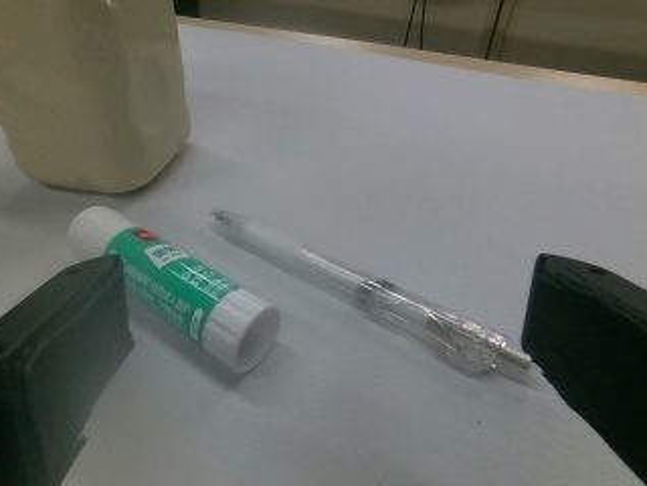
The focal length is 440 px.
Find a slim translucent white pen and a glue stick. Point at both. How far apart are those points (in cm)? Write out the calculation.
Slim translucent white pen: at (476, 349), depth ≈ 15.1 cm
Glue stick: at (211, 308), depth ≈ 14.2 cm
Difference across the image ≈ 9.1 cm
Depth difference = 15.1 - 14.2 = 0.9 cm
Total distance = √(difference across the image² + depth difference²) = √(9.1² + 0.9²) = 9.1 cm
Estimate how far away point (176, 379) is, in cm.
15.0
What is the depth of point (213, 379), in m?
0.15
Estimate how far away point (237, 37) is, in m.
0.46
